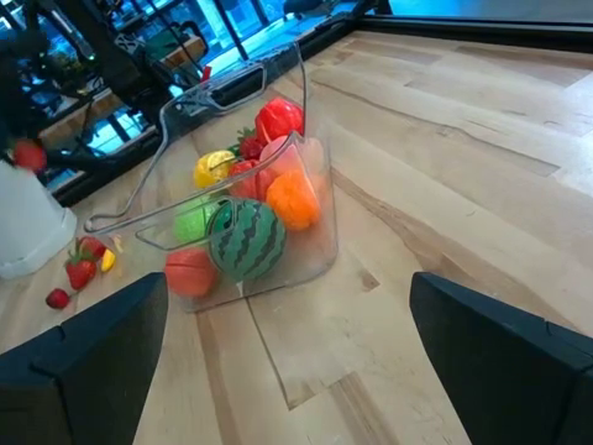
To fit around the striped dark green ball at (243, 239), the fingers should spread 2.3 in.
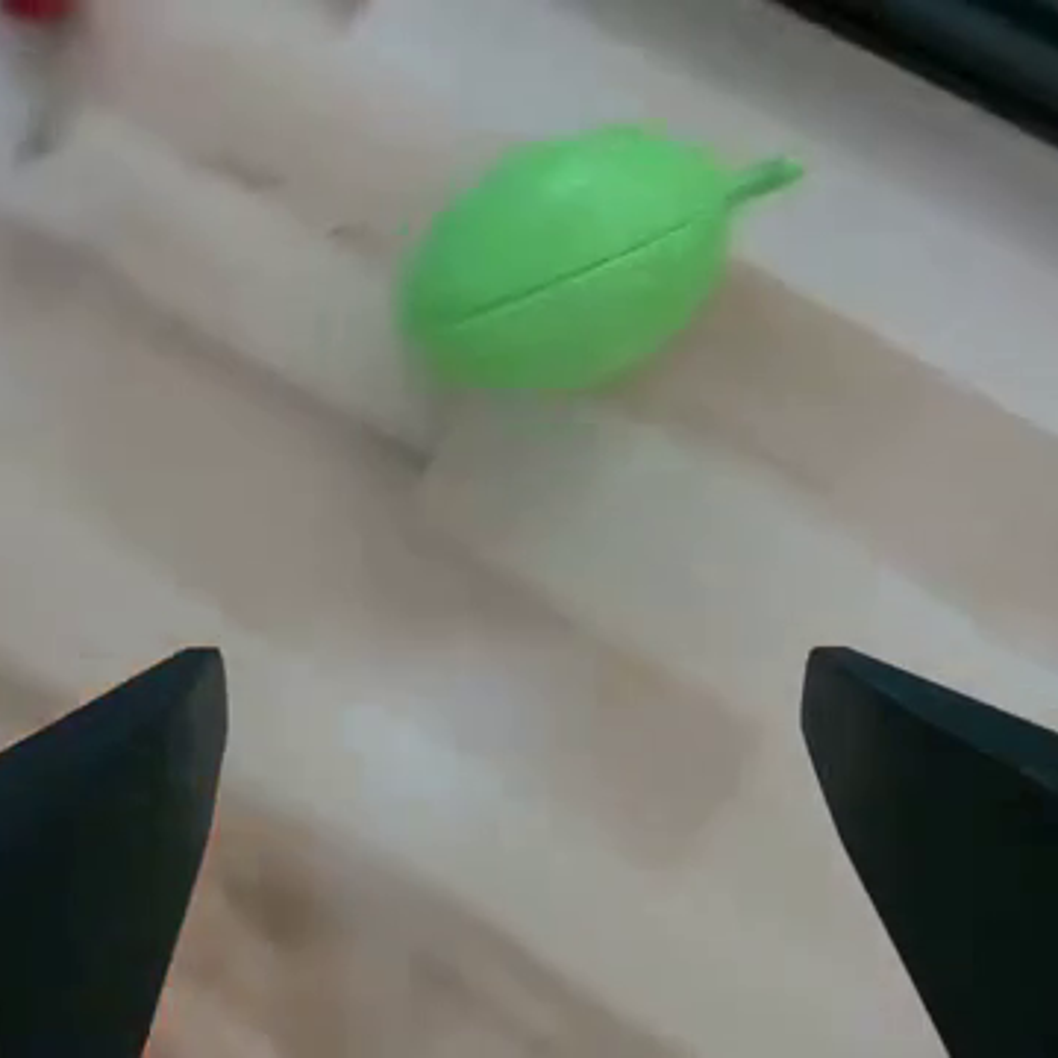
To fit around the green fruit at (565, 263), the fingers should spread 1.9 in.
